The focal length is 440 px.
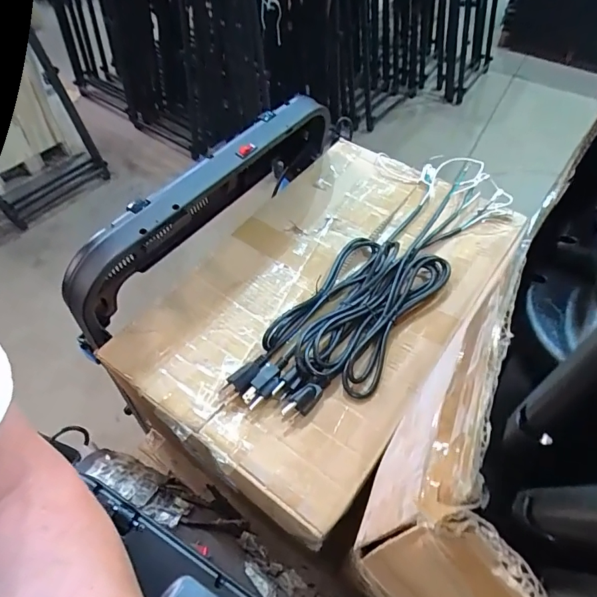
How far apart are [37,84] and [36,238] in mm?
669

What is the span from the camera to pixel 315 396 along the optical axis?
49.7 centimetres

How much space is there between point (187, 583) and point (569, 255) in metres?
0.422

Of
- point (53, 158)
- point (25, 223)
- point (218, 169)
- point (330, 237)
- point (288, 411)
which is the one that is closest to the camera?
point (288, 411)

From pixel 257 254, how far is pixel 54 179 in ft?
6.725

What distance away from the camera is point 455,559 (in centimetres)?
20.1

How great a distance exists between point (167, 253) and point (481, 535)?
0.536 meters

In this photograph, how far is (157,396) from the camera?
0.502 m

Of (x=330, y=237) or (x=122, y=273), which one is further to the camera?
(x=330, y=237)

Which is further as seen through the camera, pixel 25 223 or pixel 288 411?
pixel 25 223

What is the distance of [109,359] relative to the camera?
527mm

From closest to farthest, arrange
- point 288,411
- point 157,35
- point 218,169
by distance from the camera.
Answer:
1. point 288,411
2. point 218,169
3. point 157,35

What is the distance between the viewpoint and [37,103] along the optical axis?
1976mm

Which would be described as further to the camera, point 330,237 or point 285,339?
point 330,237

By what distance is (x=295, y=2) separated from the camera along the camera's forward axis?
2.409 m

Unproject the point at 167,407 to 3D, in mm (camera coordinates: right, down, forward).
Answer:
(-148, 122, 495)

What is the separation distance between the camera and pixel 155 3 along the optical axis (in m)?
2.222

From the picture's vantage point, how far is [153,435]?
73.6 cm

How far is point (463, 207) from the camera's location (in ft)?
2.215

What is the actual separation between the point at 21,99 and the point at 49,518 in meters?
2.154

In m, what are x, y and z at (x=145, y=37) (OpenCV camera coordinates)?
(-0.816, -1.399, 2.347)

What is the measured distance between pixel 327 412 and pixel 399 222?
0.323 meters

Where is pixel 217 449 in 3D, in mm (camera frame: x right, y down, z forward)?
(-86, 160, 465)
